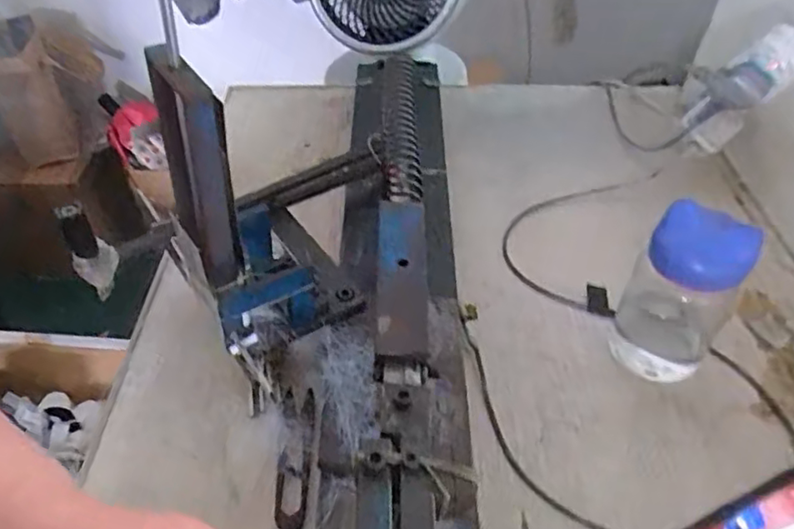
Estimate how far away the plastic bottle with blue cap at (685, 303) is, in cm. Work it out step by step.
Opposite edges: (722, 211), (639, 377)
Real span ≈ 14.1 cm
Span in pixels = √((722 - 639)² + (377 - 211)²) = 186 px
Focal length ≈ 610 px
Depth = focal length · real span / span in pixels = 610 · 14.1 / 186 = 46.2 cm
